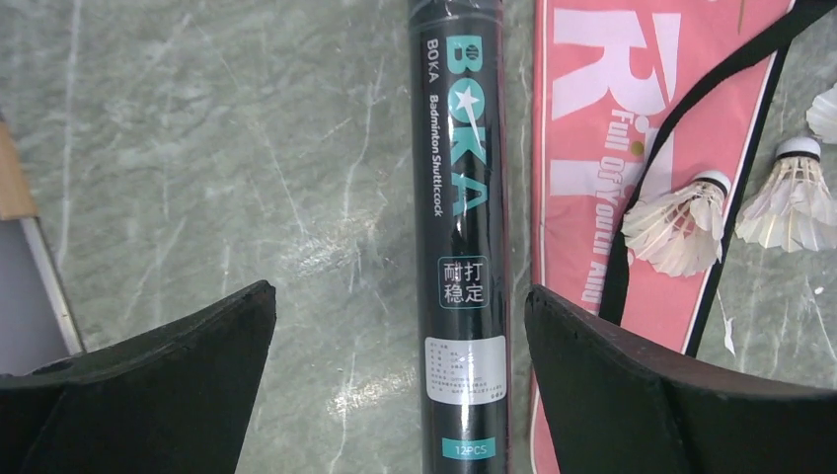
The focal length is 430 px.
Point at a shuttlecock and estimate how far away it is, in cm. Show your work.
Position in the image: (672, 226)
Endpoints: (668, 193), (705, 270)
Apparent span = √((705 − 668)² + (270 − 193)²) = 85 px
Physical span ≈ 5.8 cm
Depth = focal length × physical span / apparent span = 430 × 5.8 / 85 = 29.3 cm
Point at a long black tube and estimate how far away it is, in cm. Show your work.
Position in the image: (454, 25)
Endpoints: (416, 238), (505, 235)
Apparent span = √((505 − 416)² + (238 − 235)²) = 89 px
Physical span ≈ 6.0 cm
Depth = focal length × physical span / apparent span = 430 × 6.0 / 89 = 29.0 cm
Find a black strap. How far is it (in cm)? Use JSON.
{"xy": [774, 39], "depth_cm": 32.7}
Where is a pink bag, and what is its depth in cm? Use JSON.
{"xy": [626, 51], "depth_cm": 32.7}
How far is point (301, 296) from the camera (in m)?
0.339
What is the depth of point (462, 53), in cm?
27.1
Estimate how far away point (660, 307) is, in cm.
33.6
